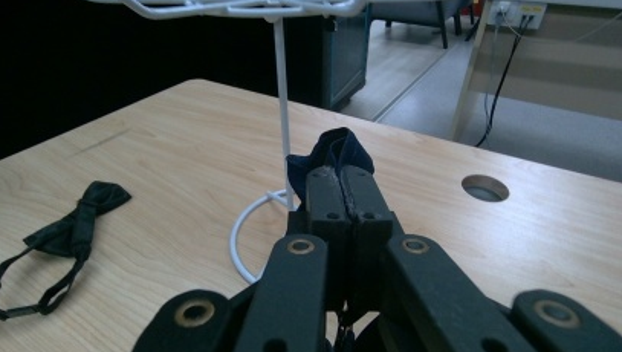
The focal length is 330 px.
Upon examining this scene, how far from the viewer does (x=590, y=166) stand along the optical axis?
1524 mm

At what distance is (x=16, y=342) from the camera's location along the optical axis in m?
0.24

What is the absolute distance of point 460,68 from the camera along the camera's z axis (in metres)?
2.56

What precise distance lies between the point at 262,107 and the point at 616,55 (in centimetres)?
125.9

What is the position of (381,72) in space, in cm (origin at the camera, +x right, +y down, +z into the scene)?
(53.1, -77.9, 250.7)

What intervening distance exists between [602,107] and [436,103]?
93.4cm

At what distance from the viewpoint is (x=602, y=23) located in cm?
106.9

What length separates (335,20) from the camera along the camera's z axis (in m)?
1.50

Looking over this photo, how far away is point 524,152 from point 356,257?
6.141 feet

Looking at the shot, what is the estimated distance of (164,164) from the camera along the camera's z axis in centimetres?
41.5

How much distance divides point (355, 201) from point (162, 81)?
139.8 cm

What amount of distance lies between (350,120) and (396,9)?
2.90 m

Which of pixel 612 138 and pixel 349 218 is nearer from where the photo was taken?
pixel 349 218

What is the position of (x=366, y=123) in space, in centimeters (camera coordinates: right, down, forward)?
(8.2, -7.9, 49.6)

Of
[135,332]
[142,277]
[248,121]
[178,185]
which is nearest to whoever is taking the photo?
[135,332]

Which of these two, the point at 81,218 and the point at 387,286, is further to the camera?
the point at 81,218

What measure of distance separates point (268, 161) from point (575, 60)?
128.7 cm

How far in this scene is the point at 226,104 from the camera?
1.824ft

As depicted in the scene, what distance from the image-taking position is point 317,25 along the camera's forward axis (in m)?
1.42

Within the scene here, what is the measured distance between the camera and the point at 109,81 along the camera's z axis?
111.8 centimetres

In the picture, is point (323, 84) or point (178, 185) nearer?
point (178, 185)

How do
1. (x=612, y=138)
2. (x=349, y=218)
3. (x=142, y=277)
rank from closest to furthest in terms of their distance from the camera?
(x=349, y=218) → (x=142, y=277) → (x=612, y=138)

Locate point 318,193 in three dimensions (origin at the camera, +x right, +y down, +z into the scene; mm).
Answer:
(2, 5, 92)
